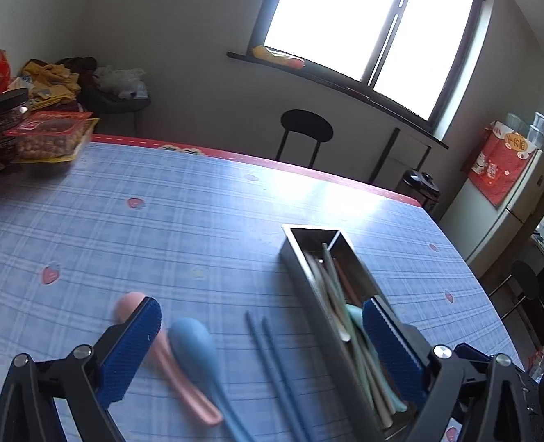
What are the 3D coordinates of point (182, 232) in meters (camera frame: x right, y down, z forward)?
(-0.114, 0.014, 0.309)

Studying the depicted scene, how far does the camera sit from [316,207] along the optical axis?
464mm

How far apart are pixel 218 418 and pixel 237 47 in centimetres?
124.1

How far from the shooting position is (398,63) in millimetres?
1202

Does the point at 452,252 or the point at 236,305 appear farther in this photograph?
the point at 452,252

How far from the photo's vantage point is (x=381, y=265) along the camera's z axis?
0.390 m

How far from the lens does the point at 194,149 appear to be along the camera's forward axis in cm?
50.1

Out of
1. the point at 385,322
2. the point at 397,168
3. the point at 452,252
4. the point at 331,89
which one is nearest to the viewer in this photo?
the point at 385,322

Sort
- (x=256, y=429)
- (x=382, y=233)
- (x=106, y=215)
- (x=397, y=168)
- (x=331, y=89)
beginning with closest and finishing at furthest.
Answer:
1. (x=256, y=429)
2. (x=106, y=215)
3. (x=382, y=233)
4. (x=331, y=89)
5. (x=397, y=168)

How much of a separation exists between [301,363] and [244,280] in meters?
0.114

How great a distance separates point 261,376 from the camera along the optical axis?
197mm

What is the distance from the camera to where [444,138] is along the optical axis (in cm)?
143.0

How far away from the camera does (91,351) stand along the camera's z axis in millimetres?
58

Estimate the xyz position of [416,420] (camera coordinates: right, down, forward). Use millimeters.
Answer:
(36, 47, 39)

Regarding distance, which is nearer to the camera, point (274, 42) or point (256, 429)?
point (256, 429)

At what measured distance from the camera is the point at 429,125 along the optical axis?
1.499 metres

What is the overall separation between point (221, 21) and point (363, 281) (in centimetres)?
116.5

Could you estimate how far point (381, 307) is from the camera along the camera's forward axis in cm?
9.6

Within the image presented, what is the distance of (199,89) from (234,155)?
28.63 inches

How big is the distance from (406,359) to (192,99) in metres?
1.234

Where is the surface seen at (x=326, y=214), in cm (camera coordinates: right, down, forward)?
(9.9, -1.3, 45.8)

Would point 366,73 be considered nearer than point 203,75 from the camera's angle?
No
